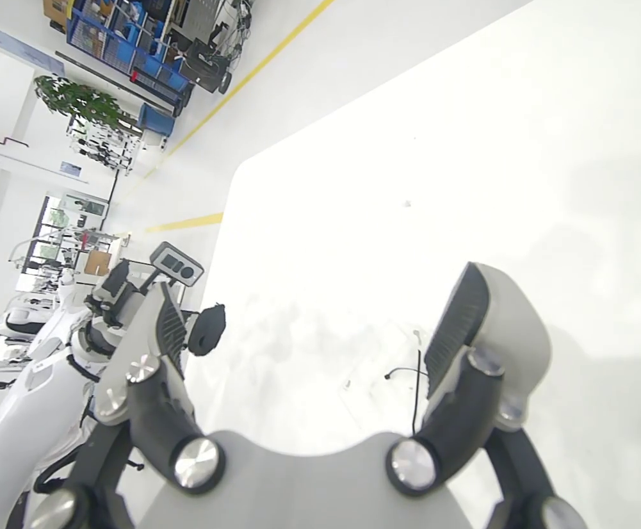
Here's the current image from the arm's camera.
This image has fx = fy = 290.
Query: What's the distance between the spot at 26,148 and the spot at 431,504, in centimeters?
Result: 696.2 centimetres
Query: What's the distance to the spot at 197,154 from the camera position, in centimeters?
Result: 345.5 centimetres
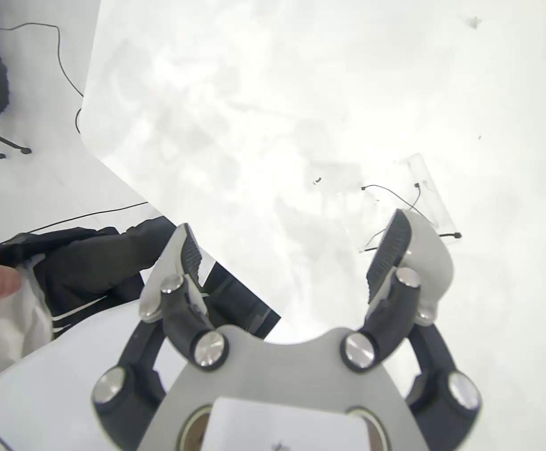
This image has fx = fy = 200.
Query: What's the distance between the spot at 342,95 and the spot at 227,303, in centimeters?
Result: 67.2 centimetres
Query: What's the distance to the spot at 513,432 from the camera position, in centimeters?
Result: 22.6 centimetres
